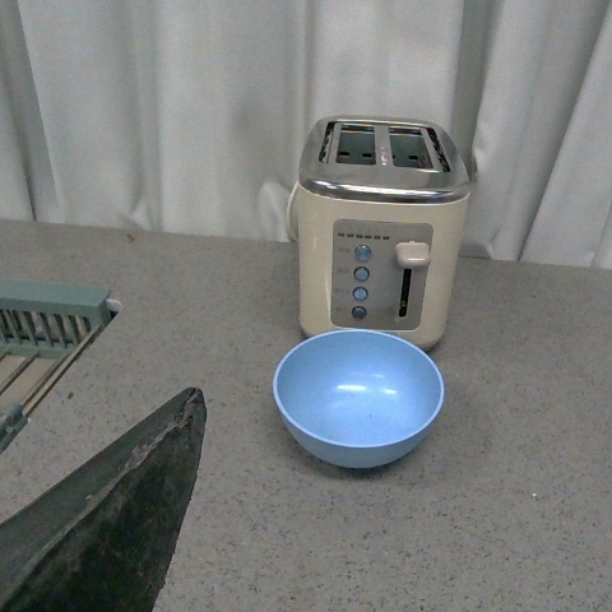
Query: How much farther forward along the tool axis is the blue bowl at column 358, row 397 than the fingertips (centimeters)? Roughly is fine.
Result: 28cm
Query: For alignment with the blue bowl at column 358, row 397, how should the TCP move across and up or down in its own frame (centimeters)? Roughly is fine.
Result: 1cm to the left / 23cm down
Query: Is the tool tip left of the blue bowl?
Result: No
